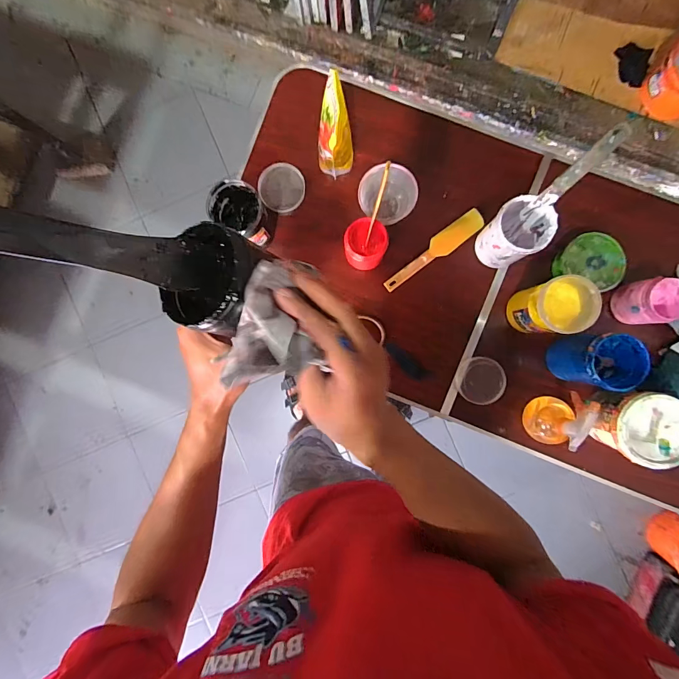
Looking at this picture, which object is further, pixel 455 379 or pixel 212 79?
pixel 212 79

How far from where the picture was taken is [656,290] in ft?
2.342

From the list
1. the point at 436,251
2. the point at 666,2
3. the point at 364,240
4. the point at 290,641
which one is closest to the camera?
the point at 290,641

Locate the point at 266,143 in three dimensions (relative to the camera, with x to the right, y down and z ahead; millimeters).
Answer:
(-158, -423, 789)

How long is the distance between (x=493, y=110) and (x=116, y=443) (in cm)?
193.3

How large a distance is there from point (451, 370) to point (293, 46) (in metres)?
1.360

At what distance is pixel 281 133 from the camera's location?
78.5 centimetres

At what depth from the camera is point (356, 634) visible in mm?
255

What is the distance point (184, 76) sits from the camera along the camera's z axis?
4.836 feet

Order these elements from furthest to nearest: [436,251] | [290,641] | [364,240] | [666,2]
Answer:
[666,2]
[436,251]
[364,240]
[290,641]

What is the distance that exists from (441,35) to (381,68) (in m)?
0.249

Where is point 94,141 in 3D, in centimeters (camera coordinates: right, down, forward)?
(-101.3, -81.6, 150.8)

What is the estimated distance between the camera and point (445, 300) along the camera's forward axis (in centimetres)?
77.2

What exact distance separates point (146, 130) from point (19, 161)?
0.462m

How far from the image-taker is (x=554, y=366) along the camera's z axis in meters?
0.712

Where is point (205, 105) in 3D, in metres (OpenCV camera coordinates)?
(-0.541, -0.946, 1.476)

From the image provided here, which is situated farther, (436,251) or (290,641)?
(436,251)

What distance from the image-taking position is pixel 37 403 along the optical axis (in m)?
1.494

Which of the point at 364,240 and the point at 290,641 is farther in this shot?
the point at 364,240

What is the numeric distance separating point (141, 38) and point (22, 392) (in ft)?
4.973

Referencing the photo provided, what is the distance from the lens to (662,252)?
0.762 metres

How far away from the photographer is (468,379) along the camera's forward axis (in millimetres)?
763

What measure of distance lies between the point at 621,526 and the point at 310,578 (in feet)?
5.346
